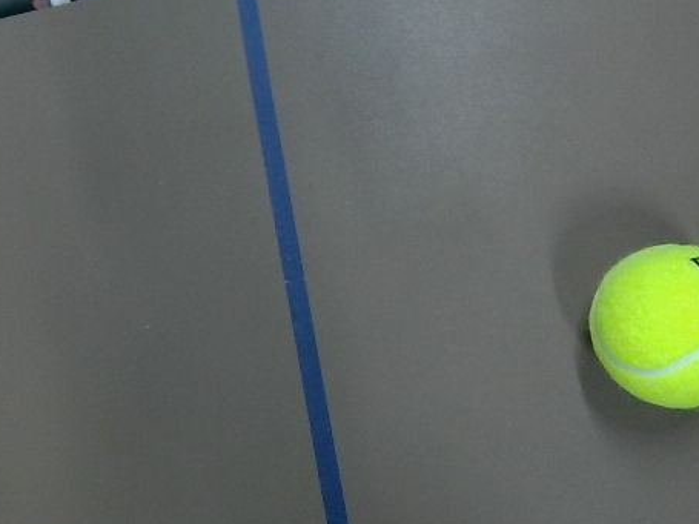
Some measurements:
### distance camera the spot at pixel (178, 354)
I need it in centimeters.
The camera is 32.7 centimeters from the spot at pixel (178, 354).

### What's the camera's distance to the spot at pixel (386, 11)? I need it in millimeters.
The camera is 335 millimeters from the spot at pixel (386, 11).

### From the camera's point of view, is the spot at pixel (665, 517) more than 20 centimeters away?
yes

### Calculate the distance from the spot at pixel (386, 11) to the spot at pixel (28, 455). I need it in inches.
That's roughly 10.4 inches.

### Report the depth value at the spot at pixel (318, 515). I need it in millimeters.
It's about 315 millimeters away.

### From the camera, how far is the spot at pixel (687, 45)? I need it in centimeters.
Depth: 32.2 centimeters.

